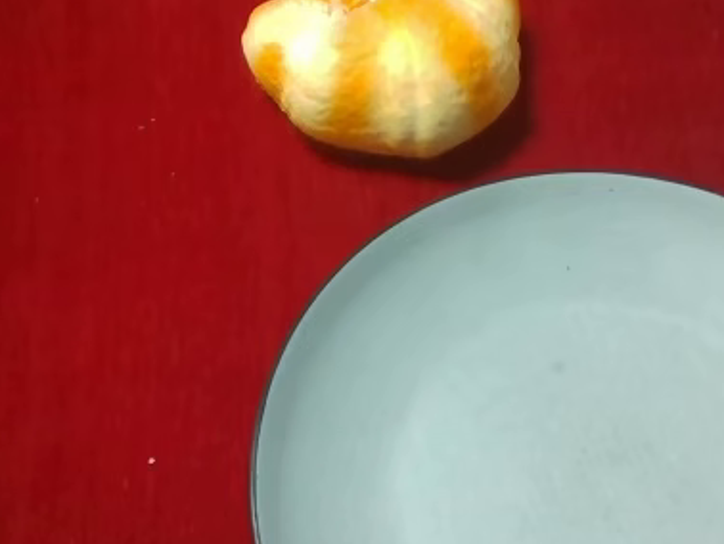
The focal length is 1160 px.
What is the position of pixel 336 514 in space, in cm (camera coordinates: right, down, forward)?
(-0.8, 7.5, 36.2)

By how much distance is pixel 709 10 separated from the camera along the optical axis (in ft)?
1.58

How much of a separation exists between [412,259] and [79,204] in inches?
5.11

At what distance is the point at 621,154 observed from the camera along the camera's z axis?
444mm

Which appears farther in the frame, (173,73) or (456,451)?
(173,73)

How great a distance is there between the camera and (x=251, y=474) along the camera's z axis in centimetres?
36.0

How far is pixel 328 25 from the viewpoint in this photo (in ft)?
1.36

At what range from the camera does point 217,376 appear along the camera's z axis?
397mm

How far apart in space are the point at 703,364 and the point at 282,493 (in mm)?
147

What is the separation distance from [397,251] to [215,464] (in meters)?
0.09

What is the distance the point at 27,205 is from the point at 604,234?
0.21m

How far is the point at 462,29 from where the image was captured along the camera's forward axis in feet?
1.35

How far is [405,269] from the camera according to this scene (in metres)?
0.40

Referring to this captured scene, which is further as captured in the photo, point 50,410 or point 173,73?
point 173,73

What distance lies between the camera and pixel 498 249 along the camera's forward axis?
40.8cm

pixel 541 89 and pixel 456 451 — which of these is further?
pixel 541 89

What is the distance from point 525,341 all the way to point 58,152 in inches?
7.58

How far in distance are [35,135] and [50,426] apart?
125 mm

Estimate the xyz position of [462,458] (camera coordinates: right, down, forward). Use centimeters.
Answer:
(3.2, 6.0, 37.8)

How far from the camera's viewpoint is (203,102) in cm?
45.9

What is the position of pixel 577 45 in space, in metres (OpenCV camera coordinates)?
(0.086, -0.091, 0.472)
